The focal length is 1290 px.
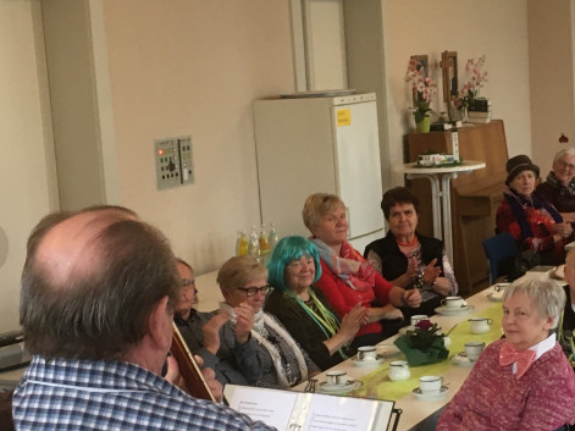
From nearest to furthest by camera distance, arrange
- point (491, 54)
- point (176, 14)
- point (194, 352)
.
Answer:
1. point (194, 352)
2. point (176, 14)
3. point (491, 54)

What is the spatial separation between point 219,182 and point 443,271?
64.3 inches

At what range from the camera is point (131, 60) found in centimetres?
718

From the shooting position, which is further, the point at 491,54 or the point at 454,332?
the point at 491,54

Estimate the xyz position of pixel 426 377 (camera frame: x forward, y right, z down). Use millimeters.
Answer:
(4363, 473, 554)

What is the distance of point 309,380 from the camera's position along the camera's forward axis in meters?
4.66

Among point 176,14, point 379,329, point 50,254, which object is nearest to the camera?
point 50,254

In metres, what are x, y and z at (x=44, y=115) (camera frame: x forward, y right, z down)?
(7.08, -1.27, -0.53)

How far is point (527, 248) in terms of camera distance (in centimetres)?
836

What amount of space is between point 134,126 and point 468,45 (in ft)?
15.8

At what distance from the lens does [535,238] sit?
27.5 feet

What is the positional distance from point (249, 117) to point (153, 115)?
0.99 m

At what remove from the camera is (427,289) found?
683cm

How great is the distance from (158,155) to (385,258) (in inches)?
56.1

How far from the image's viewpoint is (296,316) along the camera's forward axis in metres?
5.55

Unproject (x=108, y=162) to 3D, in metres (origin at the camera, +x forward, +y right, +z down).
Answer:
(6.96, -0.93, -0.27)

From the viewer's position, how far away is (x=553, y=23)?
41.9 ft

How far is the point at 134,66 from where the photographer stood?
720 centimetres

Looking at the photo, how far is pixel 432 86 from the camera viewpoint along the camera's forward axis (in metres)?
10.1

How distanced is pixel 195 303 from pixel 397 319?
98 cm

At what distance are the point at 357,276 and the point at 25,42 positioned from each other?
2.12 meters

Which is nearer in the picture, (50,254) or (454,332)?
(50,254)

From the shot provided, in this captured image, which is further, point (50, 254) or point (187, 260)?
point (187, 260)
